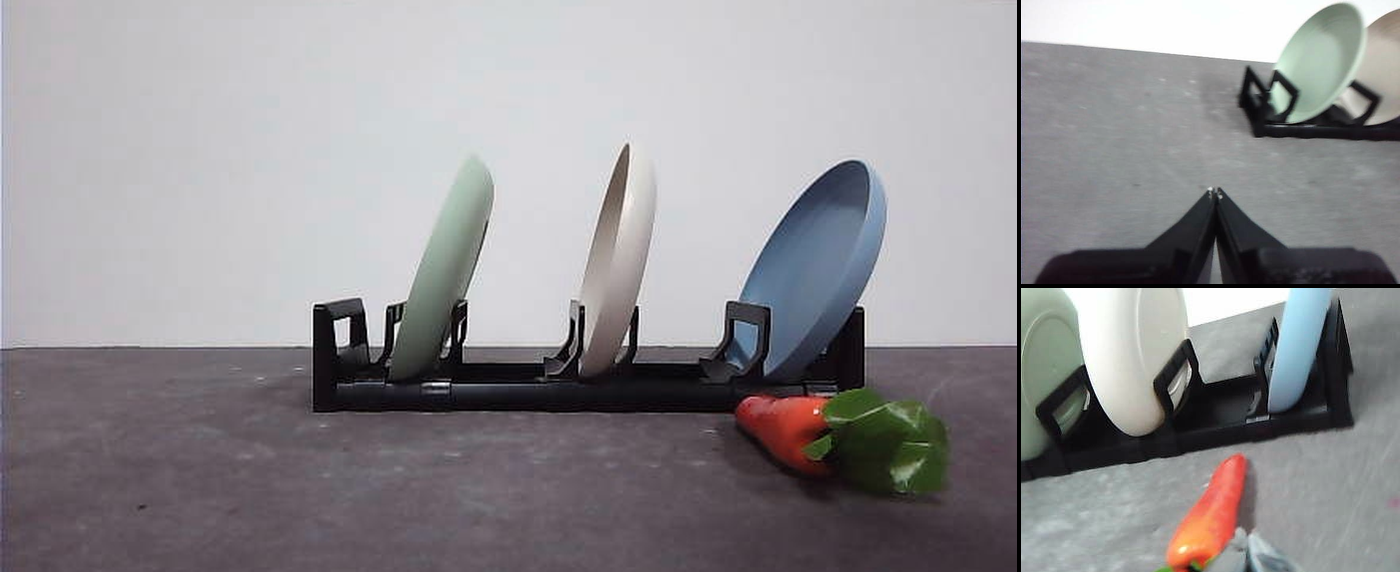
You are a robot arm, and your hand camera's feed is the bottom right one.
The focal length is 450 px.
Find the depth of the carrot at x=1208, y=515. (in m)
Roughly 0.300 m.

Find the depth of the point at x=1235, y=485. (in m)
Roughly 0.340 m.

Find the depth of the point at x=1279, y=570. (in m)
Roughly 0.102 m.

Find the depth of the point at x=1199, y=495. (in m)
Roughly 0.382 m.

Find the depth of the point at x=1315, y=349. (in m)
Roughly 0.344 m.

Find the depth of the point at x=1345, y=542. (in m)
Roughly 0.279 m.

